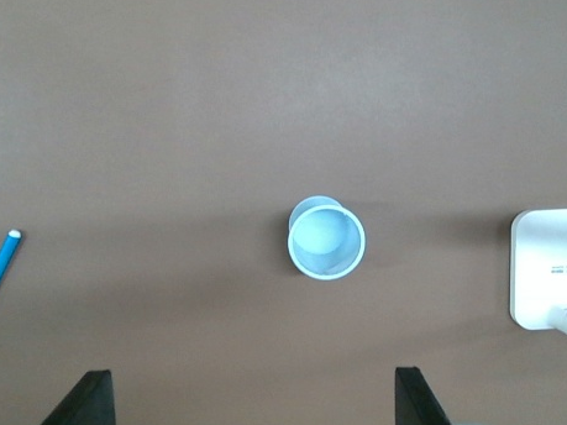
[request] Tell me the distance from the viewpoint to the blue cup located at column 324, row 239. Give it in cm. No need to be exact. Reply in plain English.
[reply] 65 cm or so.
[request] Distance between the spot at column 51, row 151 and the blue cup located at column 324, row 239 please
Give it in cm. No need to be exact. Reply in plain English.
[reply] Estimated: 38 cm.
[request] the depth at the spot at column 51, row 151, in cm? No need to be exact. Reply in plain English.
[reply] 63 cm, roughly.
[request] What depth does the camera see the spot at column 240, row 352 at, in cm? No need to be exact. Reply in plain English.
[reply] 68 cm from the camera.
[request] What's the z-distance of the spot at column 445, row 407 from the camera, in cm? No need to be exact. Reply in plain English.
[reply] Roughly 69 cm.
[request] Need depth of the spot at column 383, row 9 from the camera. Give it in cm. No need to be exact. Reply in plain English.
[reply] It's roughly 61 cm from the lens.
